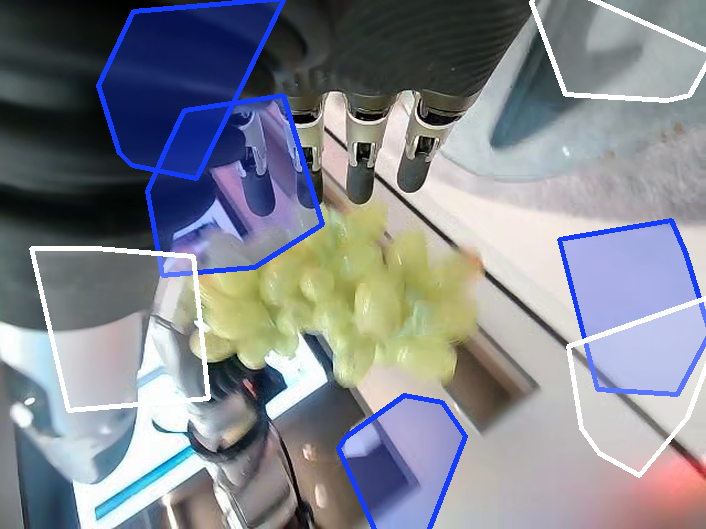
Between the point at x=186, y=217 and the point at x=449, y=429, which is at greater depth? The point at x=449, y=429
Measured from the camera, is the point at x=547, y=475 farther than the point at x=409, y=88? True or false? True
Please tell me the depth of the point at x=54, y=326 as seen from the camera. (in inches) 2.4 in
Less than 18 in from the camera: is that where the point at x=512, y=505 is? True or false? False
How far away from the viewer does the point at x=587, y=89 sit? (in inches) 20.2 in
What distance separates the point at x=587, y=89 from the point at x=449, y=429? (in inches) 44.2 in
